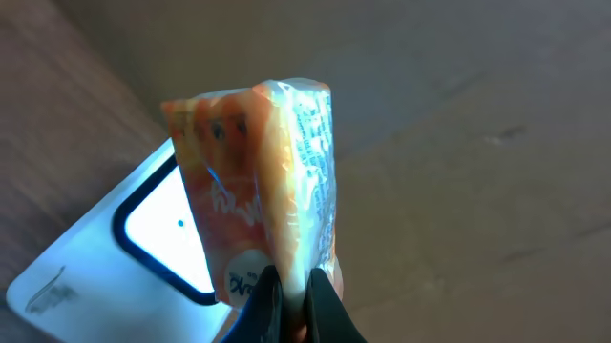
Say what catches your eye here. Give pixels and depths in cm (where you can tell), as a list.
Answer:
- white barcode scanner (95, 257): 13.9 cm
- orange snack packet (258, 180)

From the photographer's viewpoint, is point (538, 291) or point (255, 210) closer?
point (255, 210)

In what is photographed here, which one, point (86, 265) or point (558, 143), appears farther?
point (558, 143)

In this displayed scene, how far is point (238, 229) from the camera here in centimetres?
9.8

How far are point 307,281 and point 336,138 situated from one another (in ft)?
0.60

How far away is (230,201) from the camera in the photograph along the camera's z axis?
9.5cm

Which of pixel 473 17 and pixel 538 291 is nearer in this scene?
pixel 473 17

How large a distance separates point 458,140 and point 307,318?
0.20 meters

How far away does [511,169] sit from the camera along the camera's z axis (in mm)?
222

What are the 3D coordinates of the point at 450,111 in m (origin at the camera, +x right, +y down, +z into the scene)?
(0.105, -0.041, 0.220)

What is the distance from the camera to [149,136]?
259 mm

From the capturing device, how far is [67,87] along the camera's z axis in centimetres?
22.6

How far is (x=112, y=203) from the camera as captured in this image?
0.14 m

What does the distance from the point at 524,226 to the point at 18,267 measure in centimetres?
32.7

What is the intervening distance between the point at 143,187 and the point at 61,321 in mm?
78

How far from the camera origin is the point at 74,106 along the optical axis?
0.22m

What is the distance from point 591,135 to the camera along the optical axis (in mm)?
198

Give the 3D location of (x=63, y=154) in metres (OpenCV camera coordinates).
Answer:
(-0.157, -0.010, 0.201)
